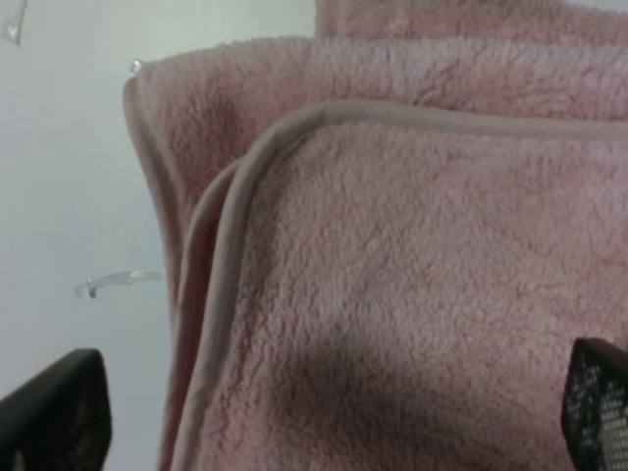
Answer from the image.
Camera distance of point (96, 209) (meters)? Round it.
Close to 0.23 m.

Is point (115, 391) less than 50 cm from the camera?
Yes

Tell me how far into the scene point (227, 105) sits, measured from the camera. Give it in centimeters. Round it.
About 17 cm.

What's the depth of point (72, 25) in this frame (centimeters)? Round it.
It's about 22 cm away.

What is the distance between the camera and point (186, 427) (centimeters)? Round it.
Point (186, 427) sits about 18 cm away.

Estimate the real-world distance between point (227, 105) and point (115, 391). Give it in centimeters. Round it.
About 13 cm, straight-line.

